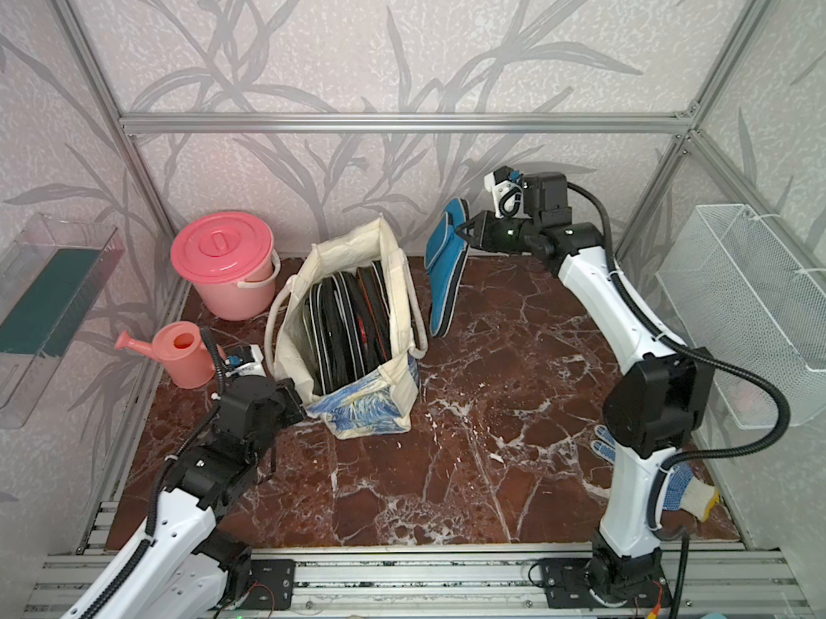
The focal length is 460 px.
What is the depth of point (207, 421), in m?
0.596
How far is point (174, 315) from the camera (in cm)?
113.9
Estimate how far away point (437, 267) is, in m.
0.951
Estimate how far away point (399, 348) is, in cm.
79.4
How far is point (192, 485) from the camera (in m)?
0.540
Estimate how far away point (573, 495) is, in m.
0.845
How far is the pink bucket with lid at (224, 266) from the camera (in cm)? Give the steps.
Opposite edges: (224, 213), (224, 319)
Real size ~ 24.6 cm
Size in pixels = 319 - 213 = 106 px
Depth = focal length * real size / size in pixels = 460 * 24.6 / 106 = 106.8 cm
